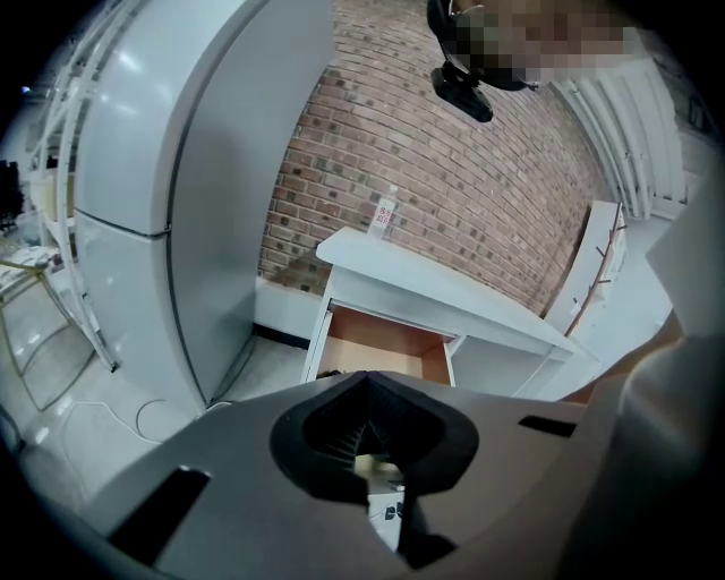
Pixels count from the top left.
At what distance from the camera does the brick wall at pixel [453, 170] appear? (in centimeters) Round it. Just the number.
66

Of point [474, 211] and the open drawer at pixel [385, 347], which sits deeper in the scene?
point [474, 211]

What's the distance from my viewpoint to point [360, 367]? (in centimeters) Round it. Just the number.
36

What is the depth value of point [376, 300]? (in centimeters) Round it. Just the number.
29

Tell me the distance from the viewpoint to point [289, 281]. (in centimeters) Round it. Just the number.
83

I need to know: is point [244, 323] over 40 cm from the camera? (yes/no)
yes

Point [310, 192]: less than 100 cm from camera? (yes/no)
yes

